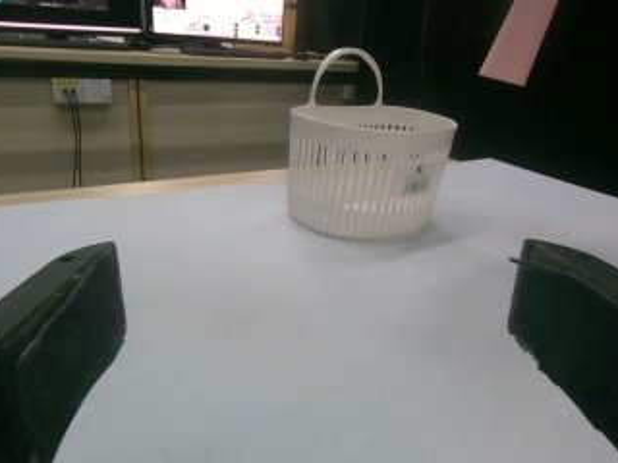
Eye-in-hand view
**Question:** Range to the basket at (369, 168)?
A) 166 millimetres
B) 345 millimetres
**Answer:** B) 345 millimetres

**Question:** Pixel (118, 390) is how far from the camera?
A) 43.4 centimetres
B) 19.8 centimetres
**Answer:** B) 19.8 centimetres

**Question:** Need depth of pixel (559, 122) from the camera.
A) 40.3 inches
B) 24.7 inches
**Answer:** A) 40.3 inches

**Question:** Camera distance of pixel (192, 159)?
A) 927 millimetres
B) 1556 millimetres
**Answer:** B) 1556 millimetres

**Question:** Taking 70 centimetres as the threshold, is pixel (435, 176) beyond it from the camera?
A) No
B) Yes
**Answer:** A) No

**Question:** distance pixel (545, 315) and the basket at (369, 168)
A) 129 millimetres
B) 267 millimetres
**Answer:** B) 267 millimetres

